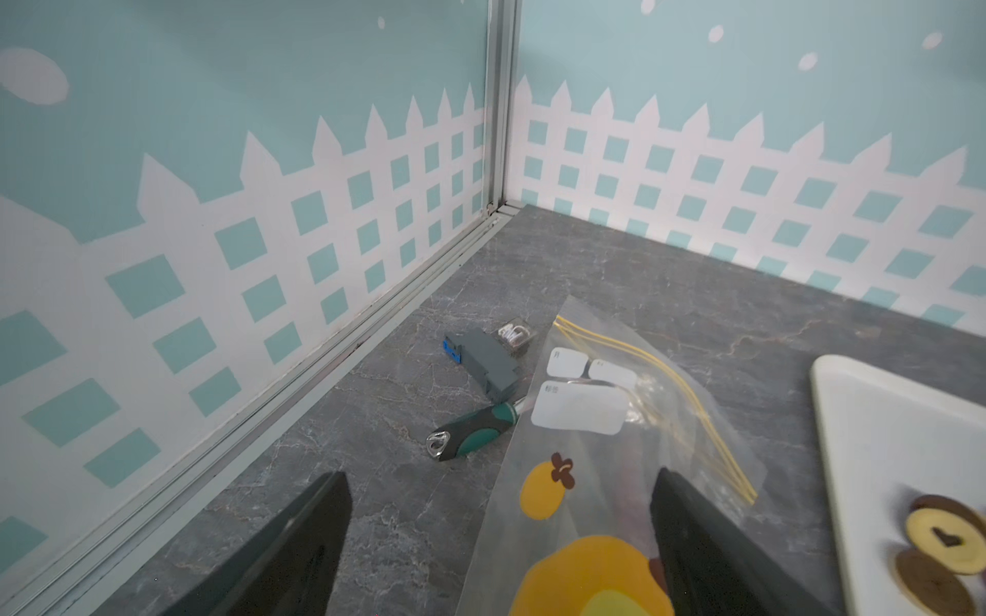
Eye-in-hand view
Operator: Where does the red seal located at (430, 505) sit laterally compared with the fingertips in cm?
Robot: Not in frame.
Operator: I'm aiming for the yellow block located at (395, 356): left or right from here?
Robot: Can't see any yellow block.
